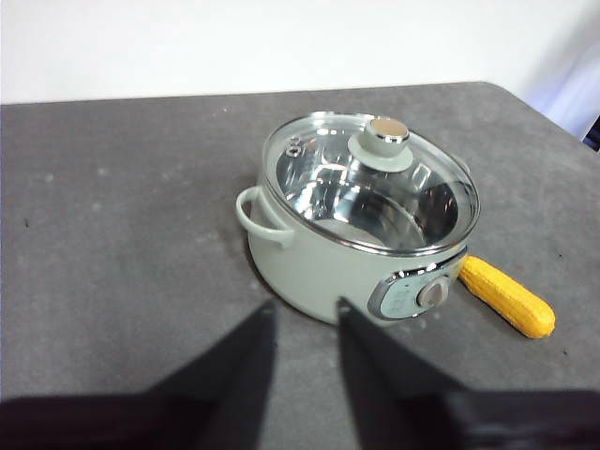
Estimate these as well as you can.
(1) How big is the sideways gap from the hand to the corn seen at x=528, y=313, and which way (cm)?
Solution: Right: 25.4 centimeters
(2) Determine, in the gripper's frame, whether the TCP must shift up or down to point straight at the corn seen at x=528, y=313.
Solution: Down
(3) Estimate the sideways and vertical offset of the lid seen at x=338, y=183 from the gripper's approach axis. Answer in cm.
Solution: Right: 4.2 centimeters, down: 7.0 centimeters
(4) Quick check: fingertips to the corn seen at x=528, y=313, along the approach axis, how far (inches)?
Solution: 12.2 inches
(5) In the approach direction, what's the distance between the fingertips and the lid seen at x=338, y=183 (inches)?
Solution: 16.7 inches
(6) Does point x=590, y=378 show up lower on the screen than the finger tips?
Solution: Yes
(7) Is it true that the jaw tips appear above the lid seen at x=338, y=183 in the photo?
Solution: No
